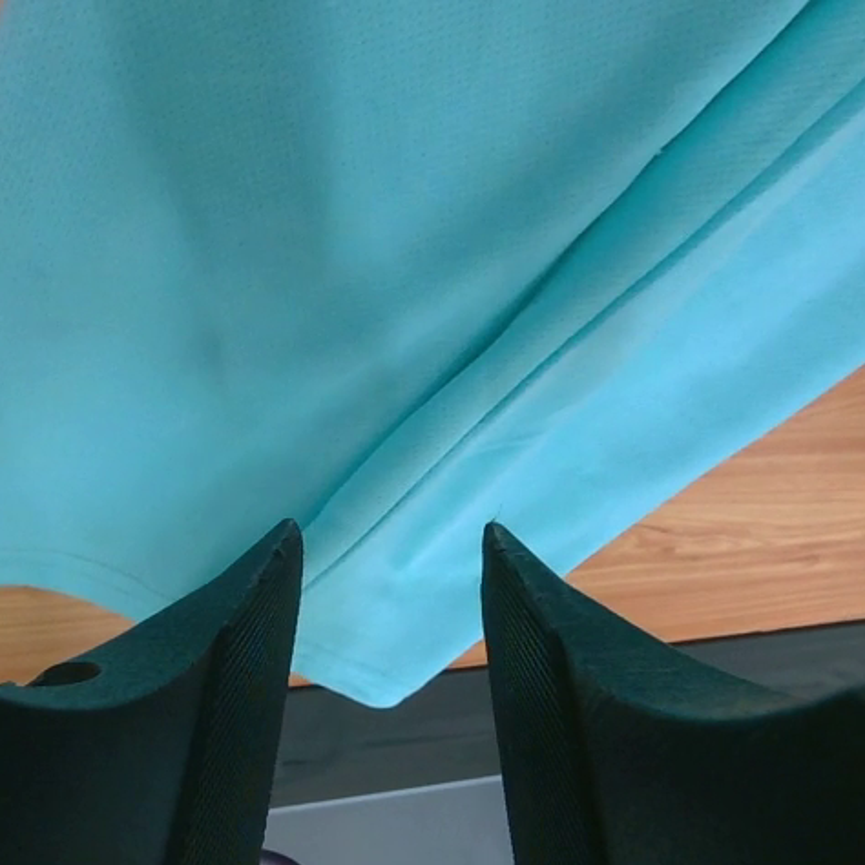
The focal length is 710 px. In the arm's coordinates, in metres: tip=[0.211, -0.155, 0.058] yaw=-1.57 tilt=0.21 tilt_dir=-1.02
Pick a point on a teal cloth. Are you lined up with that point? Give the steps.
Teal cloth: pixel (393, 274)
Spot straight below the gripper: (357, 392)
Error right in the picture ≈ 0.009 m
Error up in the picture ≈ 0.035 m
Picture right, in the arm's axes = (cos(yaw), sin(yaw)) = (cos(-1.57), sin(-1.57)) = (0.001, -1.000)
Picture up, in the arm's axes = (-sin(yaw), cos(yaw)) = (1.000, 0.001)
Move = error right × picture right + error up × picture up = 0.009 × (0.001, -1.000) + 0.035 × (1.000, 0.001) = (0.035, -0.009) m
New position = tip + move = (0.211, -0.155) + (0.035, -0.009) = (0.246, -0.164) m
Length of the move = √(0.035² + (-0.009)²) = 0.036 m
Lined up (within 0.02 m)? 0.036 ≥ 0.02, so no
